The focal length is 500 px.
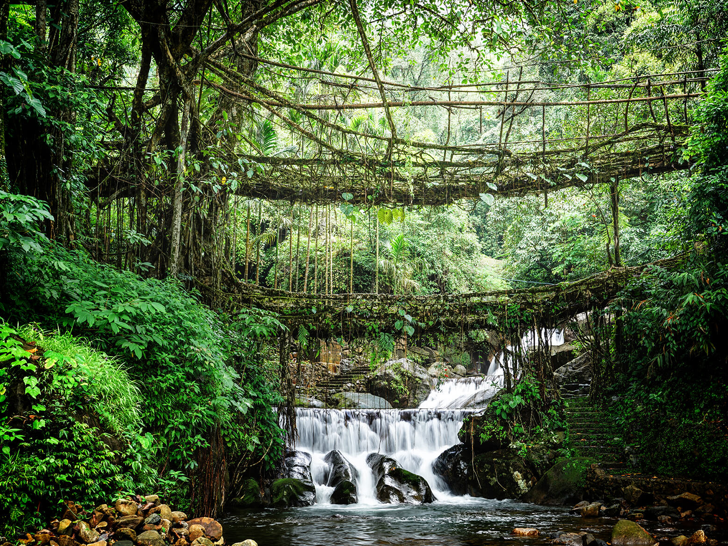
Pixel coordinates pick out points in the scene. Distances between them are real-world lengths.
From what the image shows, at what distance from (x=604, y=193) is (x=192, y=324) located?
1365cm

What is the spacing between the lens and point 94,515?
385cm

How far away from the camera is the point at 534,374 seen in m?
11.4

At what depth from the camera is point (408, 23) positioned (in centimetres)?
843

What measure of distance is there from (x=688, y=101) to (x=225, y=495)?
12.1 meters

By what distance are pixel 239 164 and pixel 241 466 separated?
548 cm

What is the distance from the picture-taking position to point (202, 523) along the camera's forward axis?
4881 mm

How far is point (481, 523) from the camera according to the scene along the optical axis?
789cm

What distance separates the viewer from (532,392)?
11.1 m

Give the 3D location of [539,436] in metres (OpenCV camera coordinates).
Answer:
(3.87, 3.59, 10.84)

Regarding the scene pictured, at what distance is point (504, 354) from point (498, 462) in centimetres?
240

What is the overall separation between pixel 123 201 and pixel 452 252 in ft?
49.9

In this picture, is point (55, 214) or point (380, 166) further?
point (380, 166)

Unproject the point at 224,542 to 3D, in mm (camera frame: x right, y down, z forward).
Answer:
(-1386, 2682, 5031)

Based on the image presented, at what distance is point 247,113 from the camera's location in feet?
29.1

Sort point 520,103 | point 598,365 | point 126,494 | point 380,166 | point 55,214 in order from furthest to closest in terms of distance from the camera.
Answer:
point 598,365 > point 380,166 > point 520,103 > point 55,214 > point 126,494

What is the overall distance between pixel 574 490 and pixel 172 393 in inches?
294

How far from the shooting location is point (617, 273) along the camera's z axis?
10337 millimetres

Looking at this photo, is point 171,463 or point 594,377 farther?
point 594,377

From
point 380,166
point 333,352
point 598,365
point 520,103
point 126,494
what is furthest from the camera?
point 333,352

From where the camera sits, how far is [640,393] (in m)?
9.83

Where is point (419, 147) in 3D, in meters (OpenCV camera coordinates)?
(0.96, -2.16, 8.63)

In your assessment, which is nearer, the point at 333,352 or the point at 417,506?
the point at 417,506
